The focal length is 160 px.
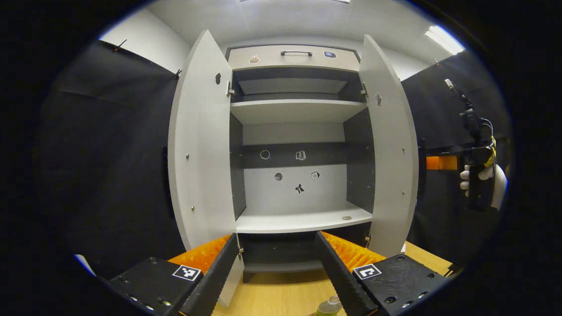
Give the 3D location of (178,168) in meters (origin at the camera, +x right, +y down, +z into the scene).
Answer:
(-0.153, 0.015, 0.200)

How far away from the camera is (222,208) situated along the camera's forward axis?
0.353 m

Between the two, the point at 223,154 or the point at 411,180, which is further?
the point at 223,154

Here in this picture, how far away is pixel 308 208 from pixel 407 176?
1.481 feet

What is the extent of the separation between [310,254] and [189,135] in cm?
61.3

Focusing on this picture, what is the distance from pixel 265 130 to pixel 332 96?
392mm

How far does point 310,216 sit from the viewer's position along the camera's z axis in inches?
21.23

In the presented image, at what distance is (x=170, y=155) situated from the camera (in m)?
0.192

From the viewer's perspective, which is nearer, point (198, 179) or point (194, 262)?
point (194, 262)

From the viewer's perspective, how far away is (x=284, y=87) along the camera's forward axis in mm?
638

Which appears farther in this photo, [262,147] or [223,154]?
[262,147]

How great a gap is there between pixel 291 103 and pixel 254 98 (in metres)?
0.298

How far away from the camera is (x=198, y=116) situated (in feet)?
0.861

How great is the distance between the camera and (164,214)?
0.671 m

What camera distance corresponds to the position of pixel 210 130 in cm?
31.8

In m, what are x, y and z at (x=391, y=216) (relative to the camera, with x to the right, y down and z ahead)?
(0.311, 0.178, 0.334)

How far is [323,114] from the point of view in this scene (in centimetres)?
59.4

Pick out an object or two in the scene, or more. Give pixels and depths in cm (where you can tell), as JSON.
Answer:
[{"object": "cabinet shelves", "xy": [301, 221], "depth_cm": 47.5}, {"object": "closed drawer", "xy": [294, 57], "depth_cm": 45.1}, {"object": "small green bottle", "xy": [327, 309]}]
